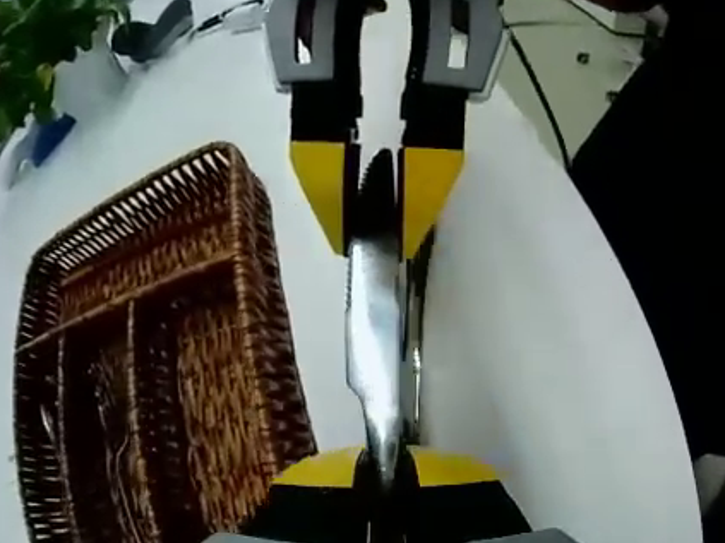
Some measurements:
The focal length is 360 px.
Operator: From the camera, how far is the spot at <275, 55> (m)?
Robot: 0.111 m.
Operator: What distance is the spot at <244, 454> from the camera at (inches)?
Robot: 6.8 in.
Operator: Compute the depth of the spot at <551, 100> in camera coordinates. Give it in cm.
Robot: 124.7 cm.
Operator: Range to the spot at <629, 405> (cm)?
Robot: 15.1 cm.
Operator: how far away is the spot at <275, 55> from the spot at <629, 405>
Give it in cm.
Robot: 23.8 cm.
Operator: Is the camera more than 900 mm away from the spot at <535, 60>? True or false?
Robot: True.
